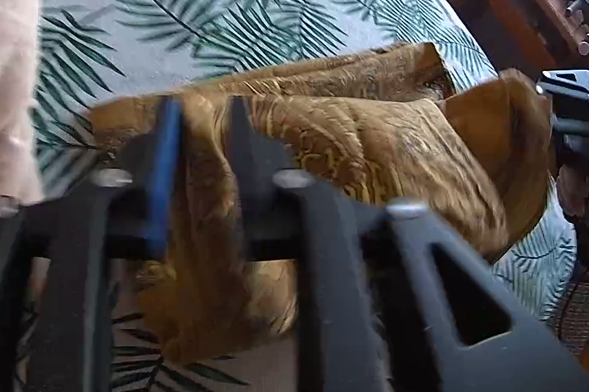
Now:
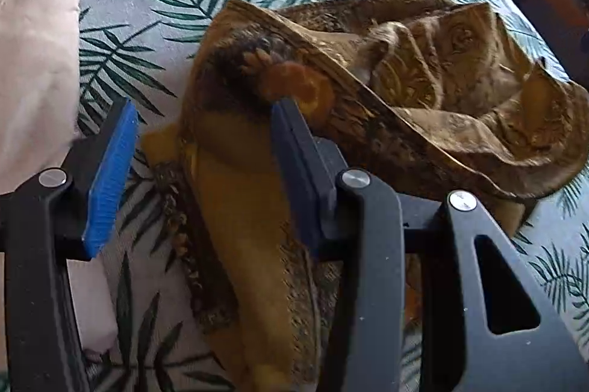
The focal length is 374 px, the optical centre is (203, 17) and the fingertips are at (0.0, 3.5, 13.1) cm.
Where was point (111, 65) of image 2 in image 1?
[66, 43]
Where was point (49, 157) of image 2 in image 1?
[8, 121]
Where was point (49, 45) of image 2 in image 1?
[13, 20]
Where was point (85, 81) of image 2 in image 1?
[43, 55]
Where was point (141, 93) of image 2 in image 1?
[93, 70]
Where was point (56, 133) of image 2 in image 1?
[16, 100]
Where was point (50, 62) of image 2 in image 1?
[13, 36]
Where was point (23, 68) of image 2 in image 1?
out of view
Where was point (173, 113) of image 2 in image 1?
[119, 90]
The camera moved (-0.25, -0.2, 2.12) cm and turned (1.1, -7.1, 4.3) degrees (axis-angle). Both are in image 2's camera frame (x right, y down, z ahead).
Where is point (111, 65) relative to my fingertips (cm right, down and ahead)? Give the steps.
In image 1: (66, 43)
Lens distortion: small
Corrected for the turn = (66, 43) rotated by (-1.1, 7.1, -4.3) degrees = (119, 57)
Shift in x = 119 - 111 = 8 px, too small to triangulate
Depth ≈ 21.4 cm
Right of the camera ≈ -5.4 cm
Down from the camera ≈ 2.9 cm
Offset = (right, down, depth) - fingertips = (-5.4, 2.9, 21.4) - (0.0, 3.5, 13.1) = (-5.4, -0.6, 8.3) cm
Would closing now pinch that exact spot? no
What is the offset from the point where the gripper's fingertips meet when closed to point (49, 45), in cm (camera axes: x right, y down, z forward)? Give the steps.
In image 1: (13, 20)
Lens distortion: too large to triangulate
Depth ≈ 18.4 cm
Right of the camera ≈ -8.1 cm
Down from the camera ≈ 1.5 cm
Offset = (right, down, depth) - fingertips = (-8.1, 1.5, 18.4) - (0.0, 3.5, 13.1) = (-8.1, -2.0, 5.3) cm
Would closing now pinch that exact spot? no
